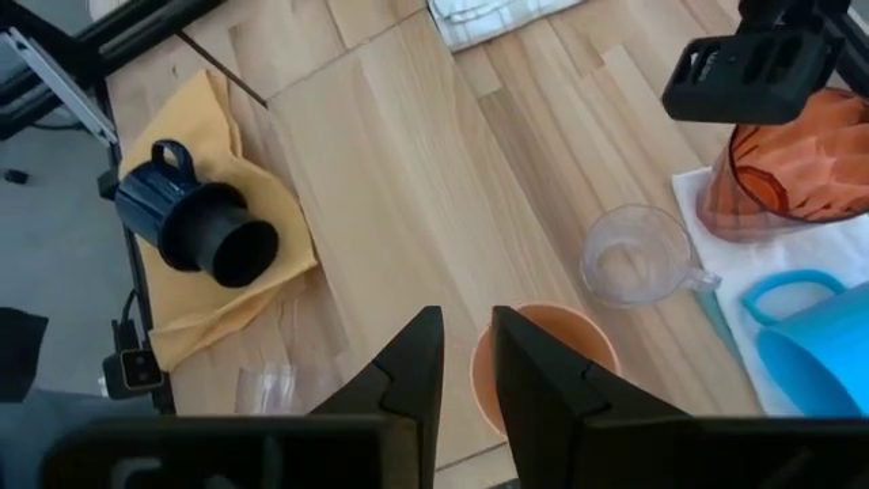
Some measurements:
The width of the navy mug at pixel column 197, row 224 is 3.8 inches.
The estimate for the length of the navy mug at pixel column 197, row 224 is 6.6 inches.
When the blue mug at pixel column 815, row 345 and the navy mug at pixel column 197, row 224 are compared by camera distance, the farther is the navy mug.
